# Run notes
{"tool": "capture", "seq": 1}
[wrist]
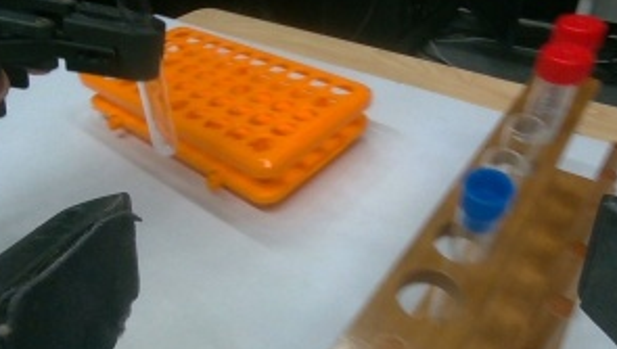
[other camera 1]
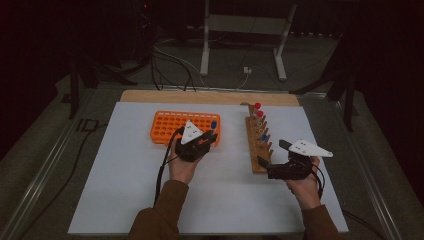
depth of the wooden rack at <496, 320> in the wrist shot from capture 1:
23 cm
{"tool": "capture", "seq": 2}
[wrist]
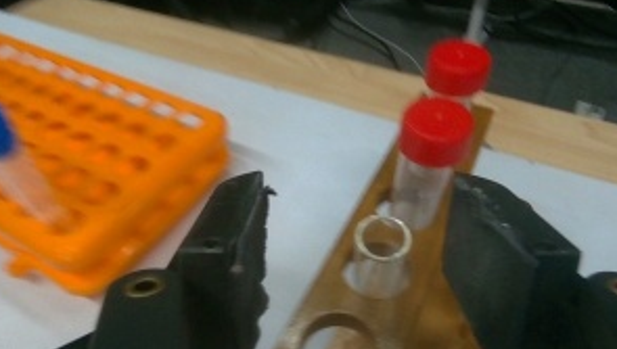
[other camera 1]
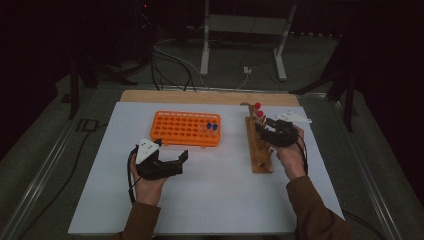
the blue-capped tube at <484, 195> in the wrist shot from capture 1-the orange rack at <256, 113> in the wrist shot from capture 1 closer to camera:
the blue-capped tube
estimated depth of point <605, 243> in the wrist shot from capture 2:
26 cm
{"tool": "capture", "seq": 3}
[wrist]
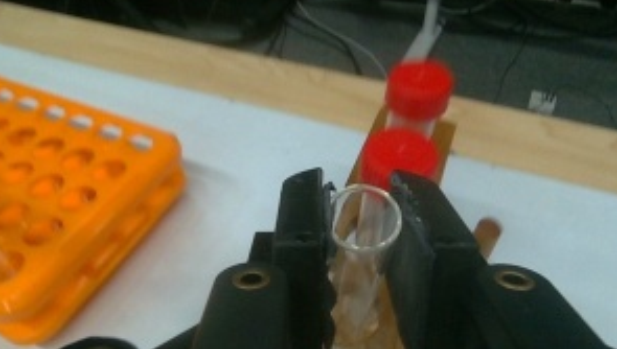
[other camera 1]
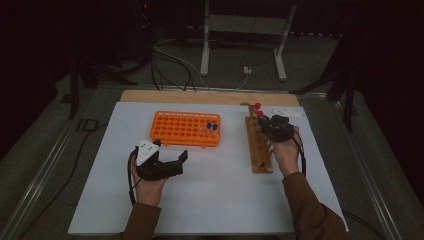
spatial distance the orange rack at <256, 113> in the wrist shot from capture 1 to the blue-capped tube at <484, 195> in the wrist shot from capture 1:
21 cm
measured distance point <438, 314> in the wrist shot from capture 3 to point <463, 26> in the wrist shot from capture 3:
185 cm
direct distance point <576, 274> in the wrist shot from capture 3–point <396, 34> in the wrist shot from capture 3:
160 cm
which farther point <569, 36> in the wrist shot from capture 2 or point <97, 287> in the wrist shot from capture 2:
point <569, 36> in the wrist shot from capture 2
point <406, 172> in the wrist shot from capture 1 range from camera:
35 cm
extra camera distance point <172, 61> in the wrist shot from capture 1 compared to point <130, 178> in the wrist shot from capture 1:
6 cm
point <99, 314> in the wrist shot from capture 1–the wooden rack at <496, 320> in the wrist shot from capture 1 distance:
21 cm
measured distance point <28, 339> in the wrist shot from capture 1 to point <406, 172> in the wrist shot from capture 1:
31 cm
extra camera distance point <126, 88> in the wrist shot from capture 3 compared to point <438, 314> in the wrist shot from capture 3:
30 cm
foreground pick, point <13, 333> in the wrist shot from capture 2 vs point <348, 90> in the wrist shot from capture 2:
point <13, 333> in the wrist shot from capture 2
